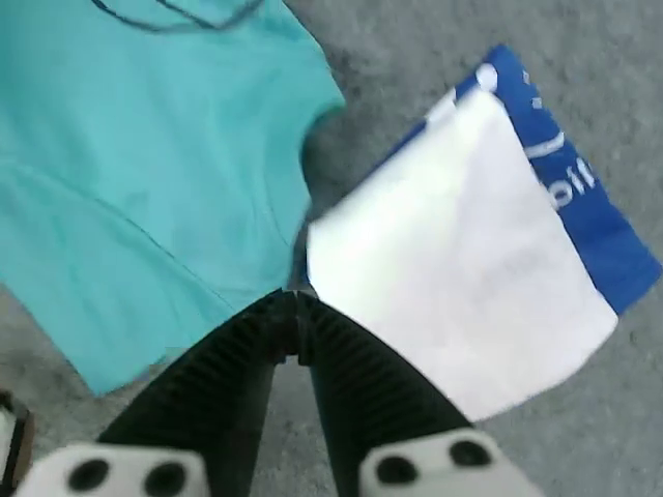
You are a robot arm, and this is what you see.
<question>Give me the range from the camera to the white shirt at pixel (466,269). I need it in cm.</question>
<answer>25.0</answer>
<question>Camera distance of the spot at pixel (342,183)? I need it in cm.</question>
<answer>25.5</answer>
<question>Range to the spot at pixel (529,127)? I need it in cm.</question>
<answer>24.7</answer>
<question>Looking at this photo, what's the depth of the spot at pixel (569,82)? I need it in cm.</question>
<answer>26.4</answer>
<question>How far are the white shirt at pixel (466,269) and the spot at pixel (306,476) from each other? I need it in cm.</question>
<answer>18.4</answer>
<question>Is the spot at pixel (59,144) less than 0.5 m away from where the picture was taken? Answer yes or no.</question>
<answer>yes</answer>
